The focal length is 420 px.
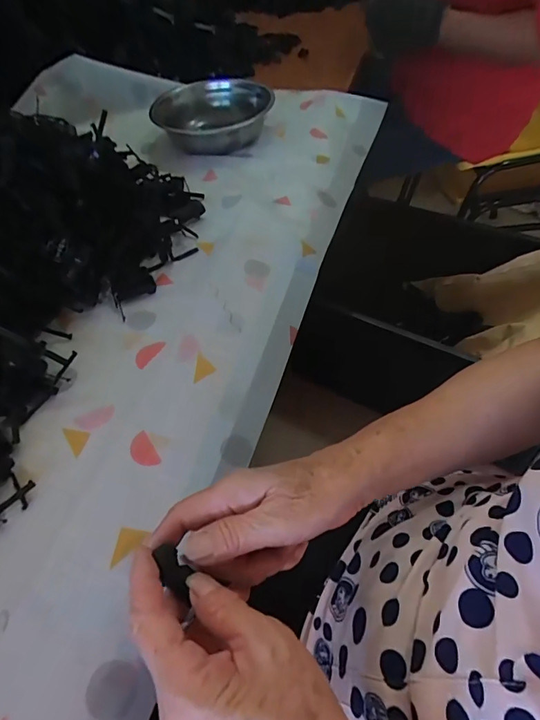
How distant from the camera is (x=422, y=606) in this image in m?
0.262

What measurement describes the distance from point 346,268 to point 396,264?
13.2 cm

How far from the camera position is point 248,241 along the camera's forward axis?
536 mm

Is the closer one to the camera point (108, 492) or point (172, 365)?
point (108, 492)

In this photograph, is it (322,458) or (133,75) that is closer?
(322,458)

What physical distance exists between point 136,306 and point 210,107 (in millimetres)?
469

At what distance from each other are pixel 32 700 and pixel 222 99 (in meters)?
0.830

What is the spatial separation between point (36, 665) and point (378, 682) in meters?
0.223

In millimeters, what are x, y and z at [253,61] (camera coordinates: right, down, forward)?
(-37, -681, 949)

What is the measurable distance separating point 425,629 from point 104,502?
25.2 cm

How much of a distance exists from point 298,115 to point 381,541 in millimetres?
702

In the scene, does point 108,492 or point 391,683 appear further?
point 108,492

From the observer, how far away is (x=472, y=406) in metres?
0.308

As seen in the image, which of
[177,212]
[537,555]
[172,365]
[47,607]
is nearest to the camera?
[537,555]

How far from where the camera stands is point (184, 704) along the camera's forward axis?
0.183 metres

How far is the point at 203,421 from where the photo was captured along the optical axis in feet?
1.283

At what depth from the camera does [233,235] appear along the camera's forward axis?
54.8 centimetres

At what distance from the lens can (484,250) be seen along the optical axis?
1.073 m

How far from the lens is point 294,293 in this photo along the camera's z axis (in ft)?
1.609

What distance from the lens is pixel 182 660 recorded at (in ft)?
0.639

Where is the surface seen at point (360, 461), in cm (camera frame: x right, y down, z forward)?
(5.9, 6.7, 27.3)

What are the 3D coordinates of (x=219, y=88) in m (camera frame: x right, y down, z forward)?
(-0.089, -0.473, 0.727)

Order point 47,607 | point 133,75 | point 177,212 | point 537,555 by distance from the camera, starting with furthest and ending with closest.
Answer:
point 133,75, point 177,212, point 47,607, point 537,555
